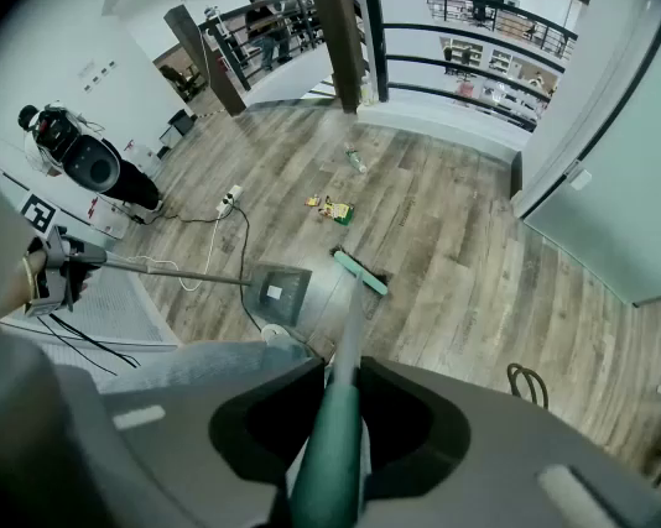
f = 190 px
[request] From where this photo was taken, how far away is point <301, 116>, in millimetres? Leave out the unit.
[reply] 1322
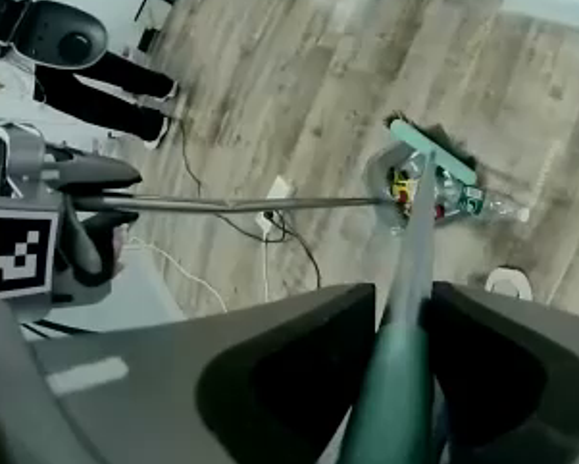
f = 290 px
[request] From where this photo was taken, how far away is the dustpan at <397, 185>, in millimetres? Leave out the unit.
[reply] 776
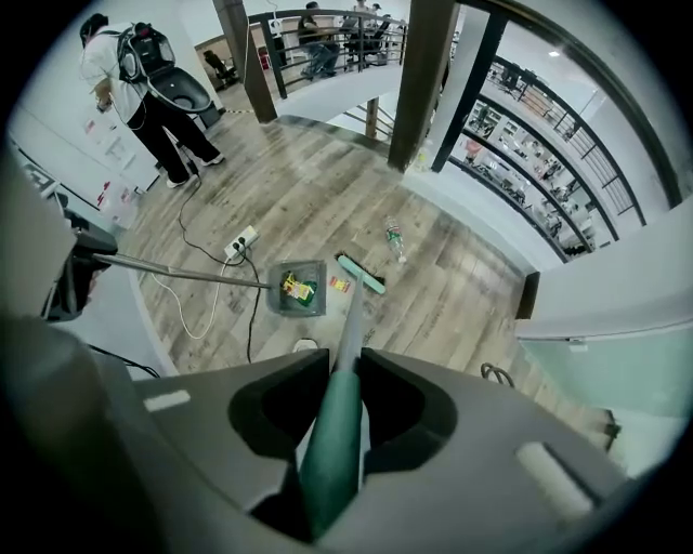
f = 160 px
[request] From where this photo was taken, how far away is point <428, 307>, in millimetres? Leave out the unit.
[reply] 728
